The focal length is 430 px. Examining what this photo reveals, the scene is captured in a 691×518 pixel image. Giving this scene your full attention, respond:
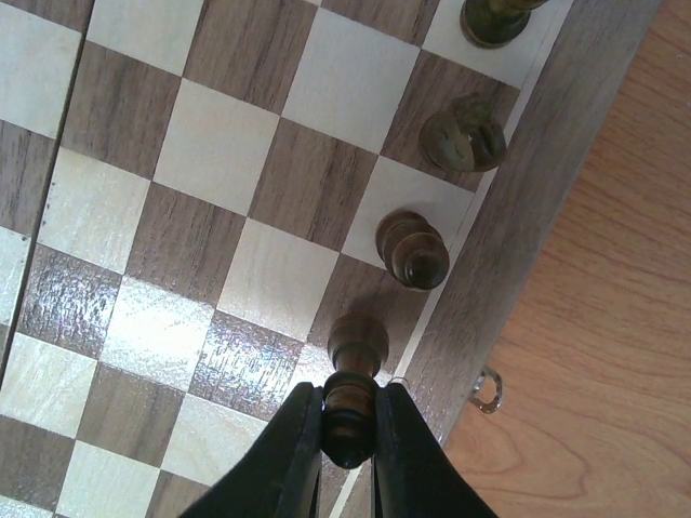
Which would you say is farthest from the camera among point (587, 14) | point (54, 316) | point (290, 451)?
point (54, 316)

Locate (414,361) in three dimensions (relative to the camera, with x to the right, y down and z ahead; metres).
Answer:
(0.022, 0.032, 0.133)

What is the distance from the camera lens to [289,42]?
0.115m

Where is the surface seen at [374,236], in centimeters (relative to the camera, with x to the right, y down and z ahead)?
(0.9, -0.7, 12.6)

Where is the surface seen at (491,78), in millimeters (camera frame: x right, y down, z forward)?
(40, -50, 116)

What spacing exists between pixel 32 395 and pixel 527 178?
17.0cm

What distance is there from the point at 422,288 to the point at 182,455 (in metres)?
0.107

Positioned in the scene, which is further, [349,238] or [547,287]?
[547,287]

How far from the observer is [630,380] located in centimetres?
15.8

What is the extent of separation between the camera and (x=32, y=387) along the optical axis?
0.451 ft

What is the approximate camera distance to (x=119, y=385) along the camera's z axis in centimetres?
13.7

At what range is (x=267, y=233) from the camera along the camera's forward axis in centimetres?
12.6

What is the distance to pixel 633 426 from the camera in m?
0.162

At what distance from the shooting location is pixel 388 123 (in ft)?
0.391

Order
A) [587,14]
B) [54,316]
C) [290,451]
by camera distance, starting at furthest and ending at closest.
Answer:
[54,316]
[587,14]
[290,451]

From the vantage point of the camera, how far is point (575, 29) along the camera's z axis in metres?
0.113

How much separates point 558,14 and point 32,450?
0.691ft

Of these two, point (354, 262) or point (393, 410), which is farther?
point (354, 262)

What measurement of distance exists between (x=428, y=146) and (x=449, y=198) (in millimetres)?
22

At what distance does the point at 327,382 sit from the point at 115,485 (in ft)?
0.340

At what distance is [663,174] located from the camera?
0.143 m

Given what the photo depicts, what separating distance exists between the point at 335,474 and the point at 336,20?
140 millimetres

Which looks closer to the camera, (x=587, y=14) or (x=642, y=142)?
(x=587, y=14)
